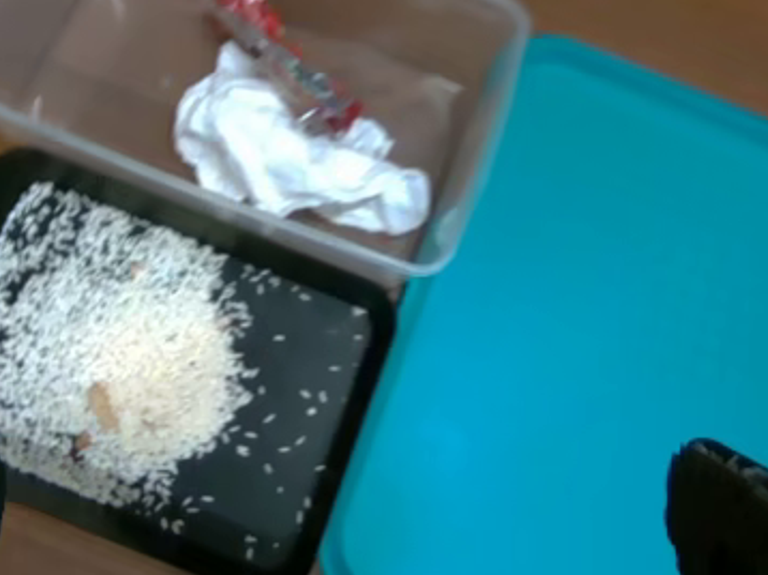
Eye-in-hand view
How far do I need to slide sideways to line up with the black tray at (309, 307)? -> Best guess: 0.8 in left.
how far sideways is the white napkin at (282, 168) from the tool tip -> Probably 1.4 in left.
In the direction the gripper is pointing, how far off is the black tray? -> Estimated 12.3 in.
In the direction the gripper is pointing, how far off is the white napkin? -> About 13.0 in along the axis.
